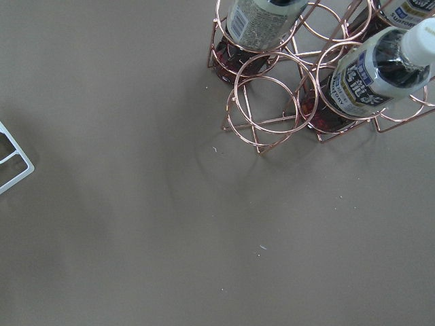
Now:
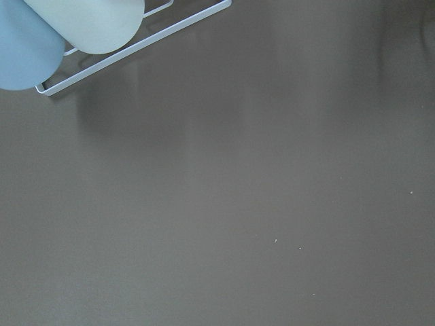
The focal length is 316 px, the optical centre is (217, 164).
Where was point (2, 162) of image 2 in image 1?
out of view
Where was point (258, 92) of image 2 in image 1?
[73, 237]
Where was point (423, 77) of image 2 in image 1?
[207, 192]
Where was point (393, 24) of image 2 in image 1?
[173, 157]
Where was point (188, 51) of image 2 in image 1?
[2, 218]
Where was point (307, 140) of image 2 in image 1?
[125, 269]
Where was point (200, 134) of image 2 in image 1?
[26, 289]
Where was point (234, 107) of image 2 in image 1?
[54, 257]
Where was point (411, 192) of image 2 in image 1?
[222, 289]
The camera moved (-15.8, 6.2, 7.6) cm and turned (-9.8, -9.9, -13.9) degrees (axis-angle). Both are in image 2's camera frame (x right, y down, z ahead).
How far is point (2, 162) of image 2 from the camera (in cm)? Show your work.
Same point in image 1: out of view, so can't triangulate
Depth ~ 35.3 cm
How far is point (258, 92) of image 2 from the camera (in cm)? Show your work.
Same point in image 1: (73, 237)
Lens distortion: small
Without the rotation = (73, 237) rotated by (9.8, 9.9, 13.9) degrees = (130, 152)
Disparity in x = 130 - 258 = -128 px
Pixels from centre = 130 - 217 = -87 px
Depth = (focal length * move right - pixels from centre * move ahead) / disparity = (316 * (-15.8) - (-87) * 7.6) / (-128) = (-4992.8 - (-661.2)) / (-128) = -4331.6 / (-128) = 33.8 cm
